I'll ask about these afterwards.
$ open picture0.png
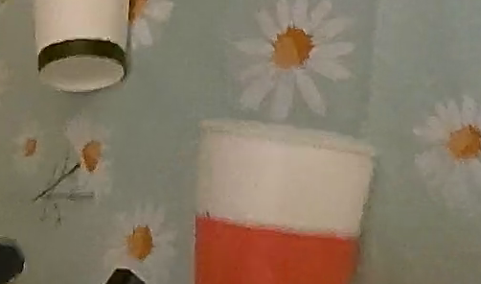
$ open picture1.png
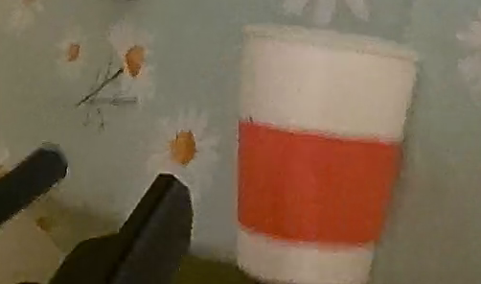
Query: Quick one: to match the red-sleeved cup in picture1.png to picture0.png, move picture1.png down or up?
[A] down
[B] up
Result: [A] down
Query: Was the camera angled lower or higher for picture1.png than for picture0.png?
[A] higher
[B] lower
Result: [B] lower
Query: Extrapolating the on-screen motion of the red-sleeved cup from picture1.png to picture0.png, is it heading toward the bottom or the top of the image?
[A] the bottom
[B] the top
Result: [A] the bottom
